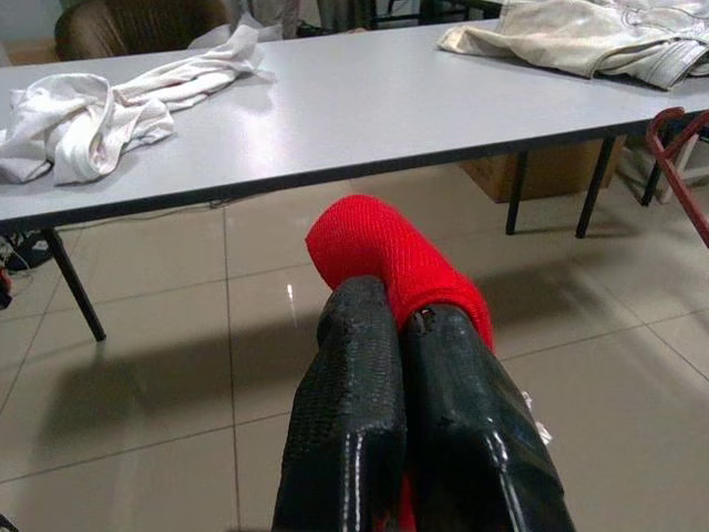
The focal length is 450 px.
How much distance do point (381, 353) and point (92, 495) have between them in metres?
1.08

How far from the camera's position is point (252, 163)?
1.530ft

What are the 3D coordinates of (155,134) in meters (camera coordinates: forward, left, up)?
(0.525, 0.231, 0.153)

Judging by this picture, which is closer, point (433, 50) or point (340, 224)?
point (340, 224)

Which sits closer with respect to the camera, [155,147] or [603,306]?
[155,147]

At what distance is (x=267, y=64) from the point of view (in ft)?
2.67

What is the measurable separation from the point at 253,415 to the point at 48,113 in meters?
0.76

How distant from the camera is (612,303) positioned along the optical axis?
1251 millimetres

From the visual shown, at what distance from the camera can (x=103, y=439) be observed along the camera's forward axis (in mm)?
993

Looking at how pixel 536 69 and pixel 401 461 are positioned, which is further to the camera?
pixel 536 69

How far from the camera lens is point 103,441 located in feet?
3.24

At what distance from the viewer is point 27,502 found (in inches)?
35.27

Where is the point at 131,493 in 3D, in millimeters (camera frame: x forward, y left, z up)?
(899, 443, -446)

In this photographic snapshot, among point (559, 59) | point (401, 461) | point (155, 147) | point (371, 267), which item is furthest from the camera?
point (559, 59)

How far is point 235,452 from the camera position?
95.8 centimetres

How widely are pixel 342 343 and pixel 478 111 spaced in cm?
55.8

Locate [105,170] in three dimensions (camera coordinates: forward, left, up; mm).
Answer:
(455, 250, 97)

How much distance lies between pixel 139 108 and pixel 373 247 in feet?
1.77

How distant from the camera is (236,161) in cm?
47.4

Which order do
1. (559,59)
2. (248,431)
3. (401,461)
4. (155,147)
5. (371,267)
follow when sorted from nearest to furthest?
1. (401,461)
2. (371,267)
3. (155,147)
4. (559,59)
5. (248,431)

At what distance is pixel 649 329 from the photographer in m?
1.17

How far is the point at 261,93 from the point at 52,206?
14.03 inches

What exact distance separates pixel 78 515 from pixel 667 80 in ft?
3.97
